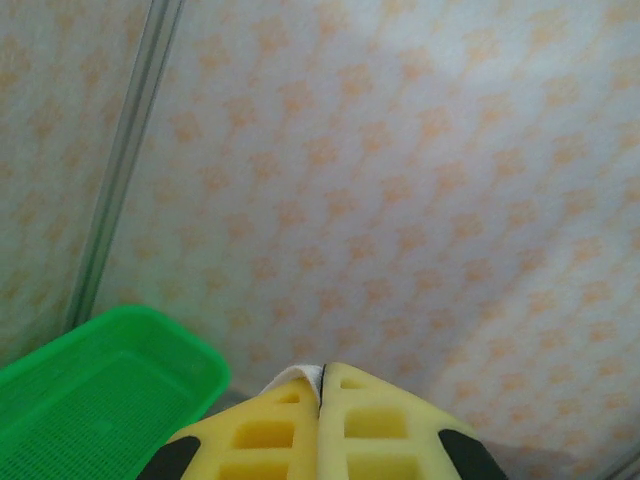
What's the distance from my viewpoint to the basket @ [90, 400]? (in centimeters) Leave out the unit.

66.6

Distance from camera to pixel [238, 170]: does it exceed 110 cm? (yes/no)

No.

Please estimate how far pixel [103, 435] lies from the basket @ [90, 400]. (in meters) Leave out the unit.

0.070

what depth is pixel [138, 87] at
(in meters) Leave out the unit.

0.592

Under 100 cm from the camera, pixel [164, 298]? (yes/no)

Yes.

